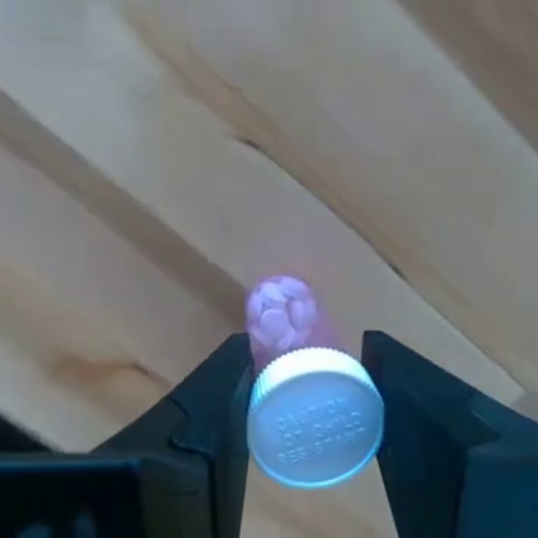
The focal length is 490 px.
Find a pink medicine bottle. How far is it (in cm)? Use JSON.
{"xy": [280, 311], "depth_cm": 13.6}
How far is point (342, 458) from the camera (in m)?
0.086
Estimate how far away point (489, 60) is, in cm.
13.1
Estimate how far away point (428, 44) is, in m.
0.130
